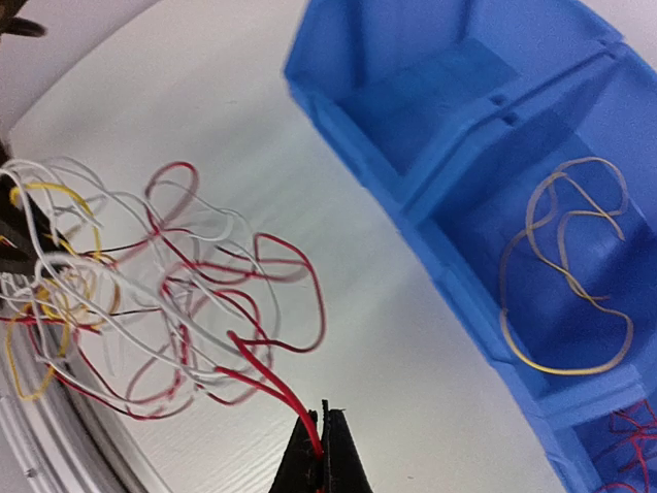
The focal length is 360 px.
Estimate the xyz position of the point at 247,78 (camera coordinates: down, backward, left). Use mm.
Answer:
(-173, -331, 83)

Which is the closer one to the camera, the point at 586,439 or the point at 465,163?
the point at 465,163

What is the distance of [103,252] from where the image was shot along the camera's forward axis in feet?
0.932

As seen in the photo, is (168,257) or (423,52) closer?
(168,257)

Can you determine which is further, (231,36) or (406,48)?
(231,36)

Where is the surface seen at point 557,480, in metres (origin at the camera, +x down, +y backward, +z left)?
(0.181, -0.194, -0.179)

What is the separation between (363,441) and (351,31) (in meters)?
0.307

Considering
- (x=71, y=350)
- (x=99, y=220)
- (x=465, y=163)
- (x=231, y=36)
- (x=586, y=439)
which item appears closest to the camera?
(x=465, y=163)

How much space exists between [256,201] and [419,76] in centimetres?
19.6

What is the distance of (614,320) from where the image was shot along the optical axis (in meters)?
0.177

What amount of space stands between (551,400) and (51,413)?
389 mm

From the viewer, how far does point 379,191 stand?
0.749 feet

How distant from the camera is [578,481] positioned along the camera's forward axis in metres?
0.155

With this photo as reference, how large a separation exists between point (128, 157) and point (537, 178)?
1.276 feet

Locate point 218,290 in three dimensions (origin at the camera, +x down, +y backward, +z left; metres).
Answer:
(0.034, -0.264, 0.085)

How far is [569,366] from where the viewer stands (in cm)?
17.4

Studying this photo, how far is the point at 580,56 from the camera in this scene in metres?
0.174

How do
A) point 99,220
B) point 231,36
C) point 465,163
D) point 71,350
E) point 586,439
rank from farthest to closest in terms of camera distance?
point 231,36 > point 99,220 > point 71,350 > point 586,439 > point 465,163

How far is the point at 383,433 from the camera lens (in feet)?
0.730

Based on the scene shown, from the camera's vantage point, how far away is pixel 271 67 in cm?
33.3

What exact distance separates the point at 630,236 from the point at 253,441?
1.186 feet

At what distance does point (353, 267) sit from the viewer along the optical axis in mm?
261

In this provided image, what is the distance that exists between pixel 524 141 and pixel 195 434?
1.019 feet
